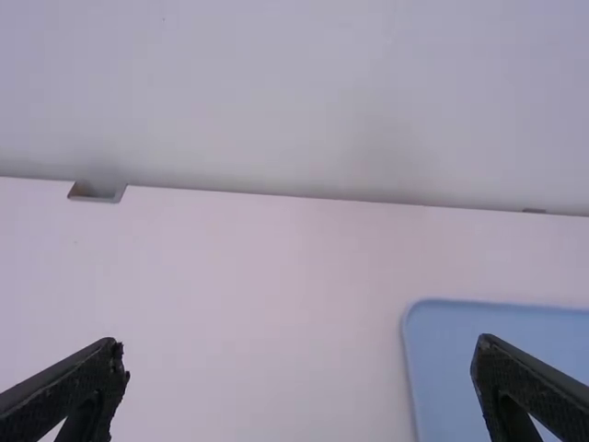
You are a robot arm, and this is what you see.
What's the distance from my viewpoint to pixel x=75, y=384 (centimetres)?
7.5 centimetres
How far away from the viewer does pixel x=281, y=305 sit (centimetres)?
36.7 centimetres
Kindly provide the distance between pixel x=62, y=167 and pixel x=281, y=305. Give it in centimetres.
34.6 centimetres
What is the direct line distance between pixel x=121, y=127 and pixel x=236, y=182 (centimetres)?
15.1 centimetres
Can you tell me whether pixel x=512, y=269 or pixel x=236, y=182 is closer to the camera?
pixel x=512, y=269
Depth estimate for pixel x=125, y=153, please. Give it in centimetres.
44.8 centimetres
depth from camera for pixel x=62, y=167
Give it in centimetres.
46.8 centimetres
